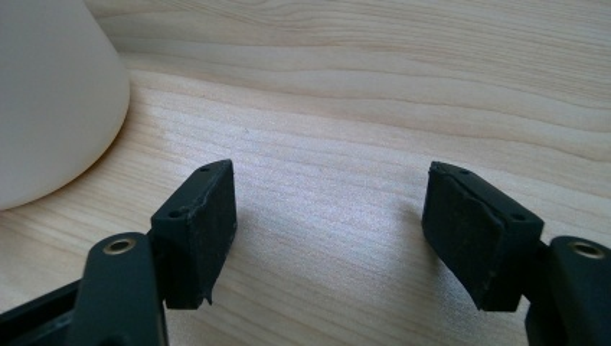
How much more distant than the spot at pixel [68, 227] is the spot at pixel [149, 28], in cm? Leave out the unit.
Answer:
4.9
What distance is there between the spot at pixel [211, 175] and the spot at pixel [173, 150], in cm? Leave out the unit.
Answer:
4.7
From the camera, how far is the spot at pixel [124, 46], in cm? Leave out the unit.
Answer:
14.8
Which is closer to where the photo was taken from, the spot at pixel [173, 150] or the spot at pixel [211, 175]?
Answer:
spot at pixel [211, 175]
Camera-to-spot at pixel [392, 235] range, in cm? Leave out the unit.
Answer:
10.4
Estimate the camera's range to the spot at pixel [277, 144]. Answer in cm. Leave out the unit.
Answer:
12.1
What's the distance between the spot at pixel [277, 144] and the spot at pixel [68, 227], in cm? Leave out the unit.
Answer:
7.7
